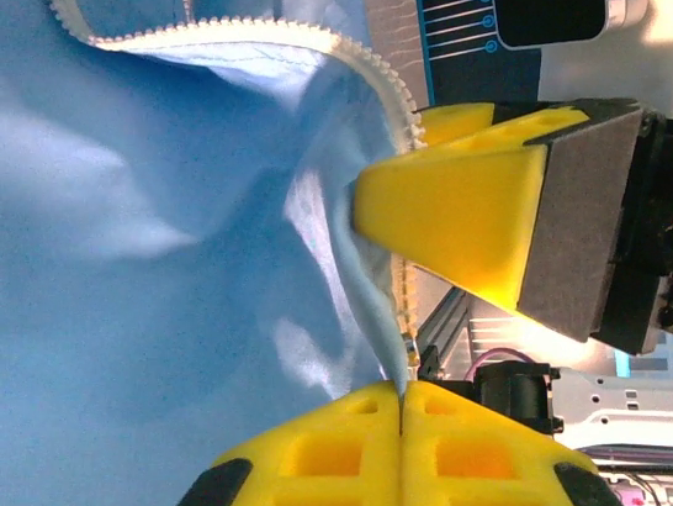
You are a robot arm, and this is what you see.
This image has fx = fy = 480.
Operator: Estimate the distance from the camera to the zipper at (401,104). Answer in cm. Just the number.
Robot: 11.3
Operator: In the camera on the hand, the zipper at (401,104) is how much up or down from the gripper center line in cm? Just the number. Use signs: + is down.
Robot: -4.8
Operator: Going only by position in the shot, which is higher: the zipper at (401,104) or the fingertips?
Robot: the zipper at (401,104)
